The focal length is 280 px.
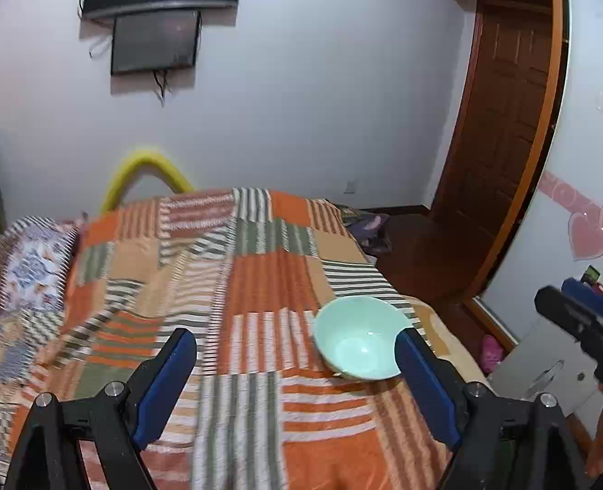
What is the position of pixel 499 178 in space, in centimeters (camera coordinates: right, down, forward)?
(136.5, -47.1, 155.1)

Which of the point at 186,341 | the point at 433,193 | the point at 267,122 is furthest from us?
the point at 433,193

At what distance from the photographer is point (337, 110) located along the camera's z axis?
58.15 inches

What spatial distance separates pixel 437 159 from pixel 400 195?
1.505 feet

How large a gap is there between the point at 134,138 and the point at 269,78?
0.723 meters

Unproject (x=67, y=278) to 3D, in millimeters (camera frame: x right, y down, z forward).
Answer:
(-556, 72, 491)

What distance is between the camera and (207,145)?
129.8 centimetres

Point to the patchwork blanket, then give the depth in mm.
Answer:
(250, 289), 475 mm

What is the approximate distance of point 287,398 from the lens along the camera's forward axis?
290 mm

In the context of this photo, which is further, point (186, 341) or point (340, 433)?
point (340, 433)

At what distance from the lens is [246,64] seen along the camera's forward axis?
3.734 ft

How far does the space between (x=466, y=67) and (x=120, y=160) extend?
2.385 m

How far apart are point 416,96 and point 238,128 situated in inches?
48.34

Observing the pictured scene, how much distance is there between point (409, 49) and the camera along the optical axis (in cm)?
139.5

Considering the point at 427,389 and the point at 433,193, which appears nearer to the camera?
the point at 427,389

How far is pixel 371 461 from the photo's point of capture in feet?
0.765

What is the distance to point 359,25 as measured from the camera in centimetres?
120.1

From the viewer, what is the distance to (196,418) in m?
0.270
